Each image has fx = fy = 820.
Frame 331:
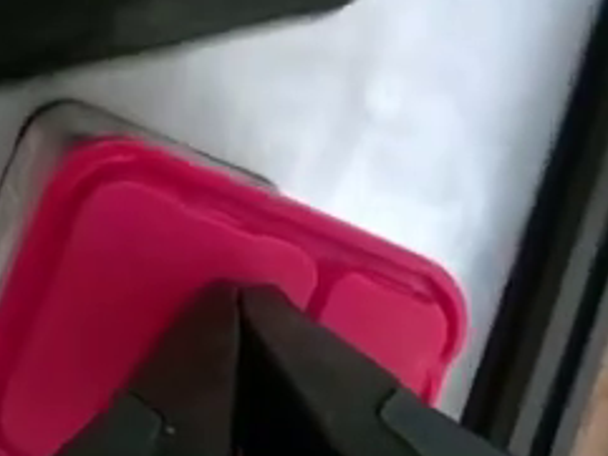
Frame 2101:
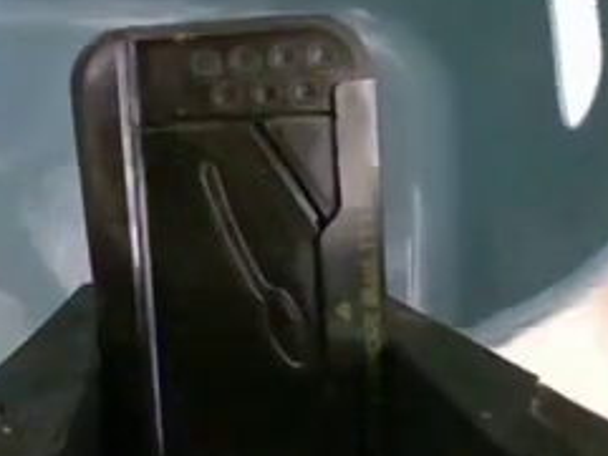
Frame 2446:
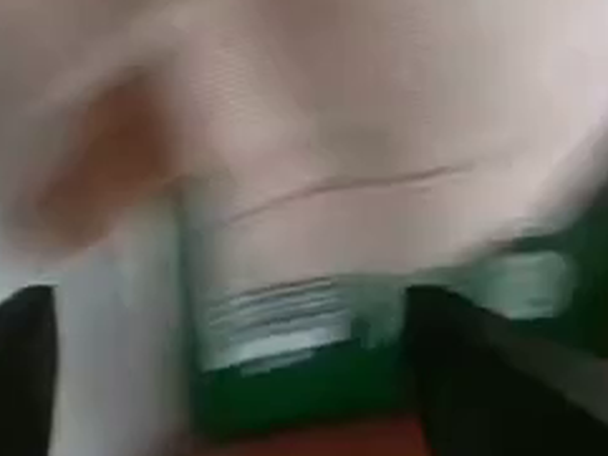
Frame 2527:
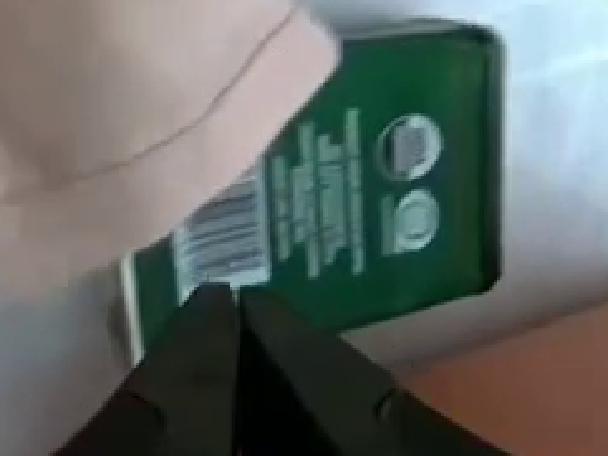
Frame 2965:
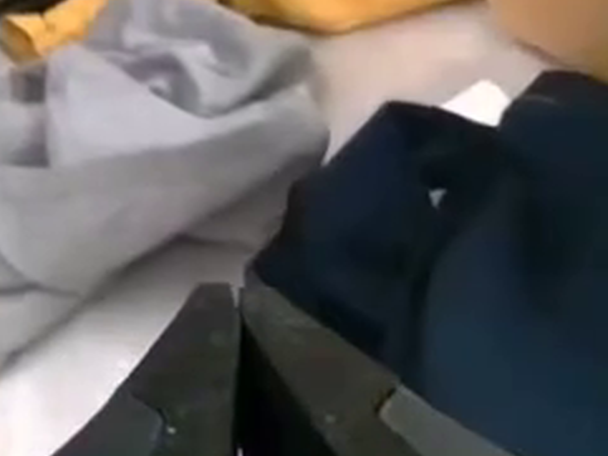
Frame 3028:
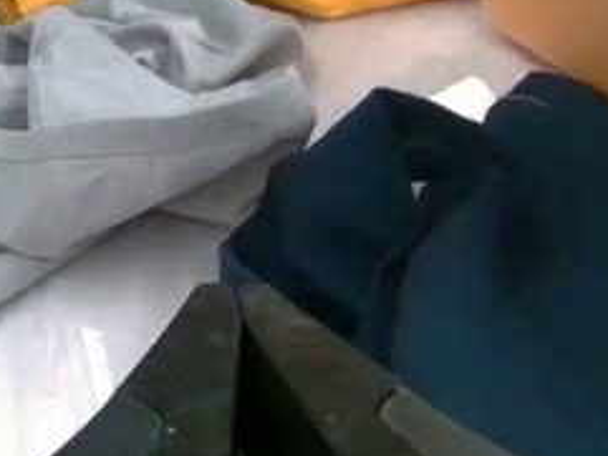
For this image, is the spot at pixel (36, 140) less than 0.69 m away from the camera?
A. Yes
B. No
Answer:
A.
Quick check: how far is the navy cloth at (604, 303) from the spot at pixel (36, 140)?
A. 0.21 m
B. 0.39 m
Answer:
A.
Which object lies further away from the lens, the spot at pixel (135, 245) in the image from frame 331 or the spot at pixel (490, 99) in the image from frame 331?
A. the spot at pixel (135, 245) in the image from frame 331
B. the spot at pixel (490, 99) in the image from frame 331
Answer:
B.
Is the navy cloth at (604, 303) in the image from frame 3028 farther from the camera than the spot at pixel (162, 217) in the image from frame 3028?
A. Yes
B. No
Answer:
B.
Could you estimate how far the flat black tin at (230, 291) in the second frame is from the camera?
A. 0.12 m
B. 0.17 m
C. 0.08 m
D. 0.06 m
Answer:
C.
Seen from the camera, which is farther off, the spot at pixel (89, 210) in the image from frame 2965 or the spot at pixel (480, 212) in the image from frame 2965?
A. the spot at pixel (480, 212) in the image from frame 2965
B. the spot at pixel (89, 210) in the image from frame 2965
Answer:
B.
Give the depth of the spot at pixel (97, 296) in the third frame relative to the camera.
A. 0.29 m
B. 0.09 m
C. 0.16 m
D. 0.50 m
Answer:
C.
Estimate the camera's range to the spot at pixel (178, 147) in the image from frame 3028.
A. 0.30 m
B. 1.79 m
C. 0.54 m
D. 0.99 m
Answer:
A.
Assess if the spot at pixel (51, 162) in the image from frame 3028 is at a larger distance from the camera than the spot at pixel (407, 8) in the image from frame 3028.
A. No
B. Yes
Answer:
A.
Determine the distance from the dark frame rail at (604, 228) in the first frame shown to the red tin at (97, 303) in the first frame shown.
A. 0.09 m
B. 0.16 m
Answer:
B.
